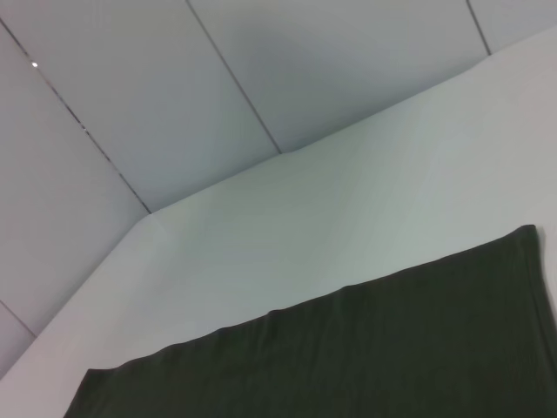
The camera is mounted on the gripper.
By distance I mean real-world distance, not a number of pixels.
point-to-point distance the spot at pixel (82, 120)–the spot at pixel (174, 256): 16 in
shallower of the spot at pixel (329, 252) and the spot at pixel (174, 256): the spot at pixel (329, 252)
the spot at pixel (378, 248) vs the spot at pixel (82, 120) closest: the spot at pixel (378, 248)
the spot at pixel (313, 222) depth value: 26 in
